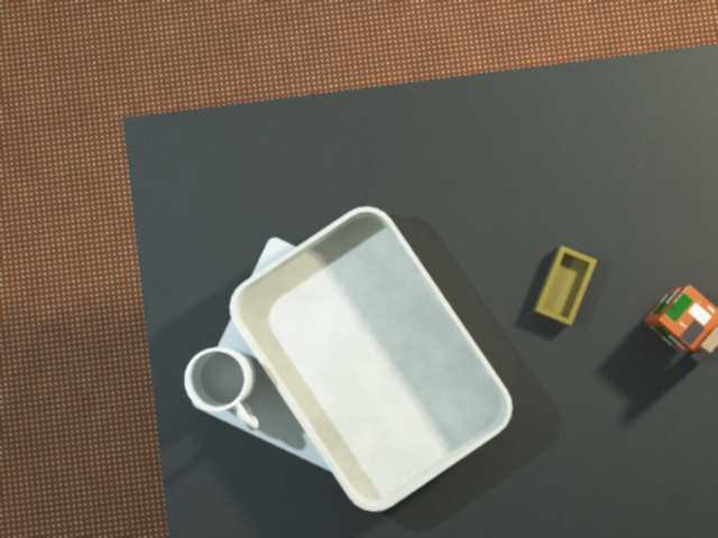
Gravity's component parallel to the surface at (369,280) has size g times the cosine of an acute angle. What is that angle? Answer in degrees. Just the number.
90
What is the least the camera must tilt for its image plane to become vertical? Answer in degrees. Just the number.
85
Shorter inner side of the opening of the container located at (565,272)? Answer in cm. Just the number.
3
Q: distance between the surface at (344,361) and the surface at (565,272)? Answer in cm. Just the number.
29
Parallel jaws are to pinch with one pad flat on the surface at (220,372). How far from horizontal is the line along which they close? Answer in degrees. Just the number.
90
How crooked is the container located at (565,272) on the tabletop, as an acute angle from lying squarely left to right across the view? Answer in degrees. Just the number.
68
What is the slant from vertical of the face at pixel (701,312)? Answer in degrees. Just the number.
90
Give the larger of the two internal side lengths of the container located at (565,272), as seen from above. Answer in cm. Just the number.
7
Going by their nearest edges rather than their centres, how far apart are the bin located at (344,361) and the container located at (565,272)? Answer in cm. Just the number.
9
